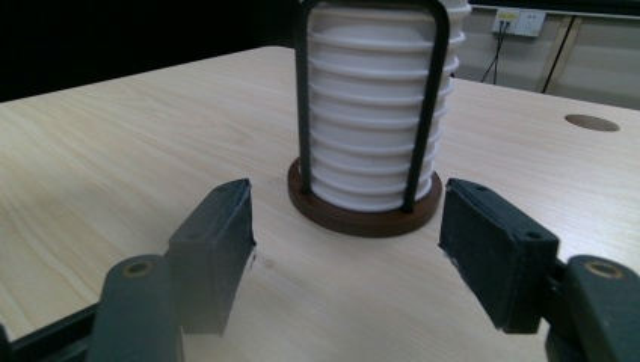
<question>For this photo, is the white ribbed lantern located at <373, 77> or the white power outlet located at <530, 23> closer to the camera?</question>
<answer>the white ribbed lantern</answer>
